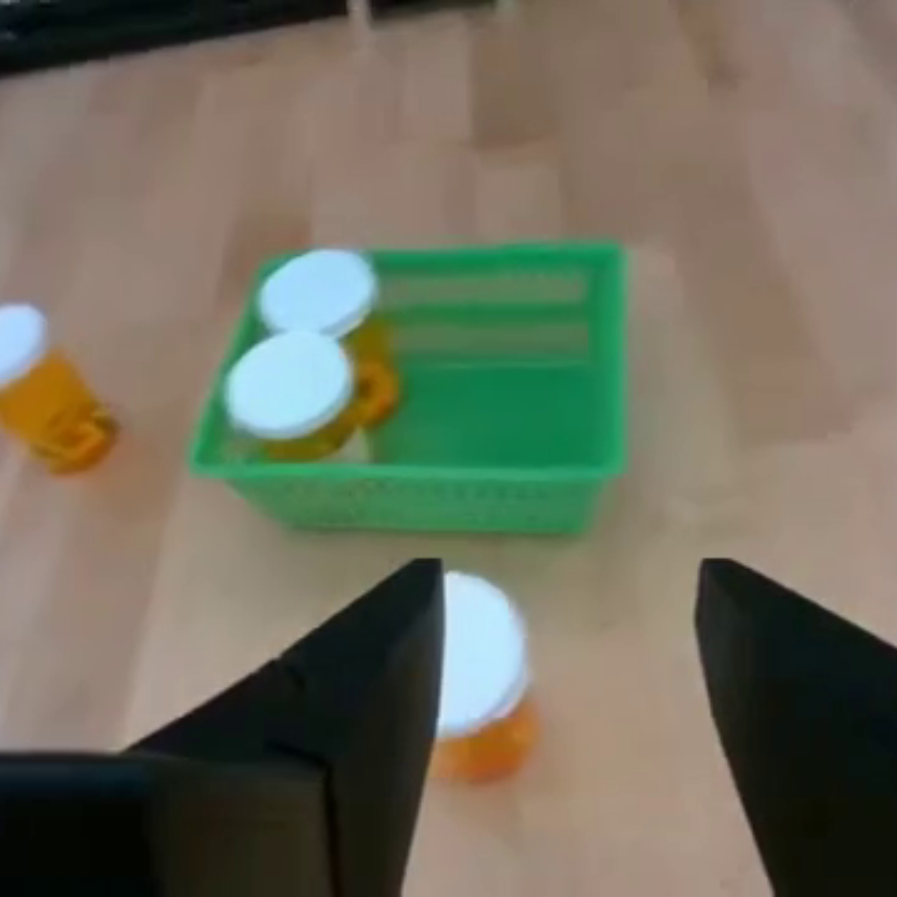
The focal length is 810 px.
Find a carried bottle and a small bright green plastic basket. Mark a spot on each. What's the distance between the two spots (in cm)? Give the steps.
Carried bottle: at (322, 287), depth ≈ 31.0 cm
Small bright green plastic basket: at (499, 447), depth ≈ 33.7 cm
Offset in the image plane ≈ 9.2 cm
Depth offset = 33.7 - 31.0 = 2.7 cm
Distance = sqrt(offset in the image plane^2 + depth offset^2) = sqrt(9.2^2 + 2.7^2) = 9.6 cm
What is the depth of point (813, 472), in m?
0.309
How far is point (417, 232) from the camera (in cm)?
43.0
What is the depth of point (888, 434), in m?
0.314
